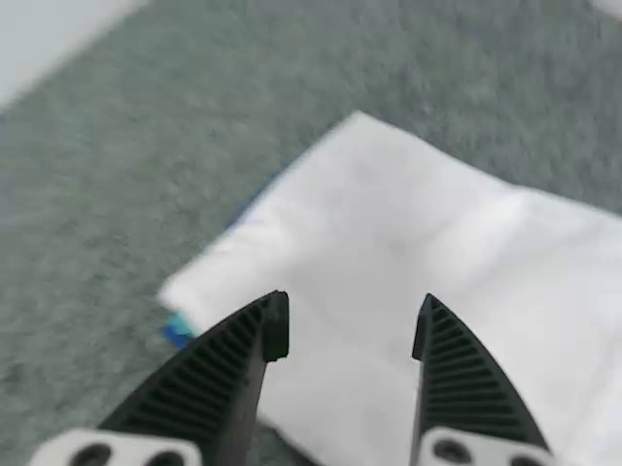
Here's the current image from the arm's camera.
(1) distance camera the surface at (387, 63)
[a] 24.6 in
[b] 13.0 in
Solution: [b] 13.0 in
(2) Which has the larger depth value, the white shirt near (437, 252) or the surface at (137, 111)?
[a] the white shirt near (437, 252)
[b] the surface at (137, 111)
Solution: [b] the surface at (137, 111)
(3) Check if the blue shirt near (177, 330) is closer to camera than the surface at (348, 50).
[a] No
[b] Yes
Solution: [b] Yes
